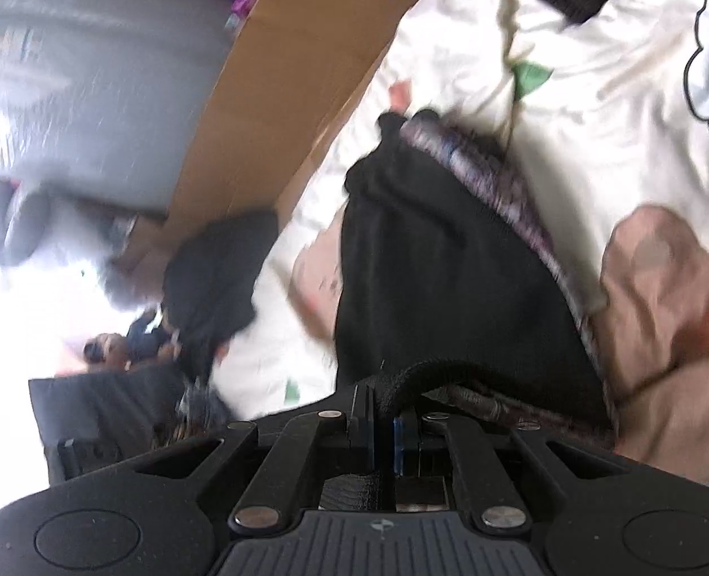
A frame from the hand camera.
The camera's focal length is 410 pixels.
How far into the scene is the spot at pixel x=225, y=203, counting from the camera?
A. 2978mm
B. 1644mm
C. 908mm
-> C
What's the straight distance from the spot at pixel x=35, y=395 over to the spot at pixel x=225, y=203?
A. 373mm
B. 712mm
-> B
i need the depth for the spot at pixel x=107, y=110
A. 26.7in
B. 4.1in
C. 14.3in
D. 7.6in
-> A
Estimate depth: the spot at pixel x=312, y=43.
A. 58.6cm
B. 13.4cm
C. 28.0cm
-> A
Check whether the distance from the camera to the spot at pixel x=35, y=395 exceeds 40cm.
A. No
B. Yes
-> B
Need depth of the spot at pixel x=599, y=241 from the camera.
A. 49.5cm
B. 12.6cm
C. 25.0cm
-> C
